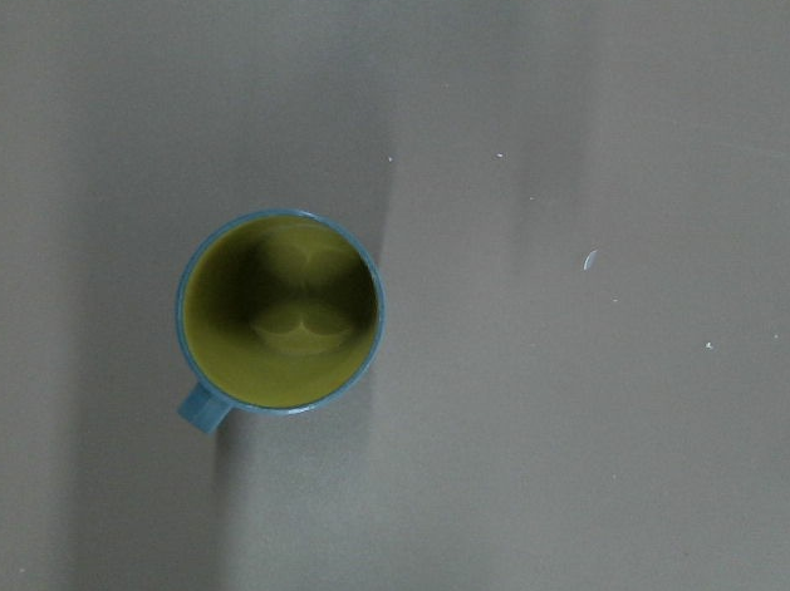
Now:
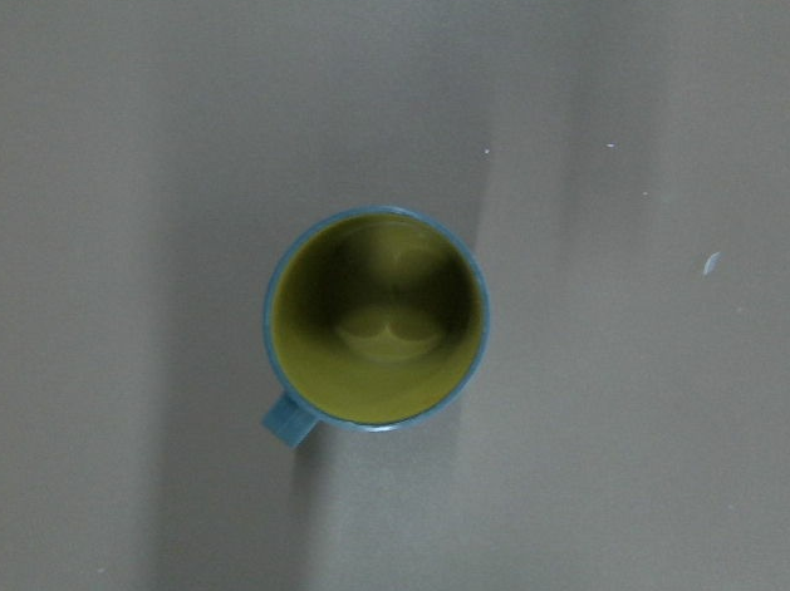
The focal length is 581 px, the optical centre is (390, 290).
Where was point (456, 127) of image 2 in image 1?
[362, 135]
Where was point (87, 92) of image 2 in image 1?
out of view
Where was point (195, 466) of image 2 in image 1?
[116, 461]
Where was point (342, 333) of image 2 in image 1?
[257, 328]
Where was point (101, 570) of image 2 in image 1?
[22, 568]
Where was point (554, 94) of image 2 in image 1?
[451, 107]
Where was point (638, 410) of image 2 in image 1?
[530, 393]
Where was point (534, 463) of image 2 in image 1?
[439, 444]
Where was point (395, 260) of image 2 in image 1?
[306, 260]
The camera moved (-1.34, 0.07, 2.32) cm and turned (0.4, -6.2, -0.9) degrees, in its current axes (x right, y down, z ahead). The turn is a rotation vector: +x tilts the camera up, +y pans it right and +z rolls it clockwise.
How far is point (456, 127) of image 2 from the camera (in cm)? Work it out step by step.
In image 1: (362, 135)
Lens distortion: small
Without the rotation = (362, 135) rotated by (-0.4, 6.2, 0.9) degrees = (427, 139)
Disparity in x = 427 - 456 = -29 px
Pixels from centre = 427 - 390 = 37 px
Depth = (focal length * move right - pixels from centre * move ahead) / disparity = (581 * (-1.34) - 37 * 2.32) / (-29) = (-778.54 - 85.84) / (-29) = -864.38 / (-29) = 29.8 cm
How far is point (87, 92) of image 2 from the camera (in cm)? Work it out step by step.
In image 1: out of view, so can't triangulate
Depth ≈ 30.7 cm
